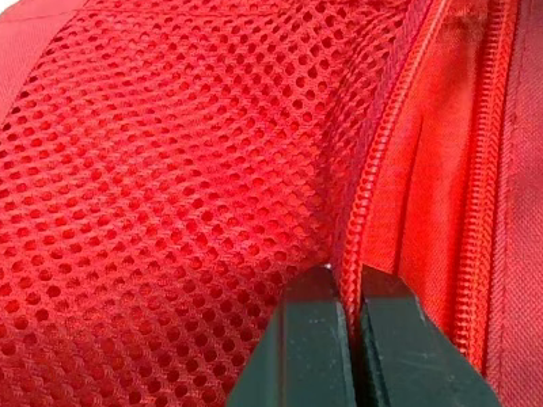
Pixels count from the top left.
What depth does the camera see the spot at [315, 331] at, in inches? That's 2.7 in.
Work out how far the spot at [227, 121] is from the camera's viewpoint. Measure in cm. The camera is 12.2 cm from the spot at [227, 121].
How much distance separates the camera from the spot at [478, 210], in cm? Looks like 10.0 cm.
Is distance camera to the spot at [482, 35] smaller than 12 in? yes
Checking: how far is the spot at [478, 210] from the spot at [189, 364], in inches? The distance is about 2.4 in.
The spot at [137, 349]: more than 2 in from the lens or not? yes
